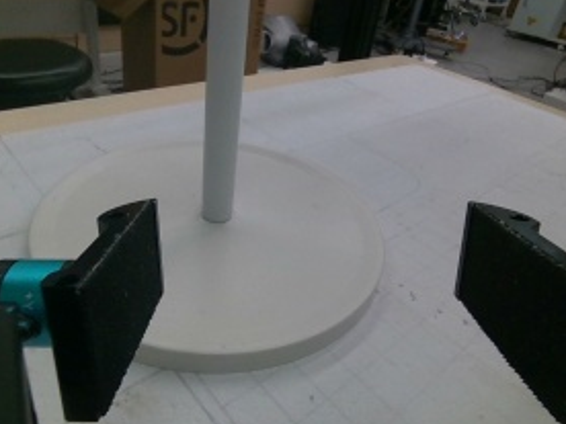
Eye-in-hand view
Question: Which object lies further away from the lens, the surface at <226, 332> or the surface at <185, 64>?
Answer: The surface at <185, 64>.

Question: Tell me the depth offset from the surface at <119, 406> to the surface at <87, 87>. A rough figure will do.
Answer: 174 cm.

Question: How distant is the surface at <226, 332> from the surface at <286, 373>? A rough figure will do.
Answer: 3 cm.

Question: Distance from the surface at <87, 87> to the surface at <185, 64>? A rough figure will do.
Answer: 52 cm.

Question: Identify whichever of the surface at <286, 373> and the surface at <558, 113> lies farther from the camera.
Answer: The surface at <558, 113>.

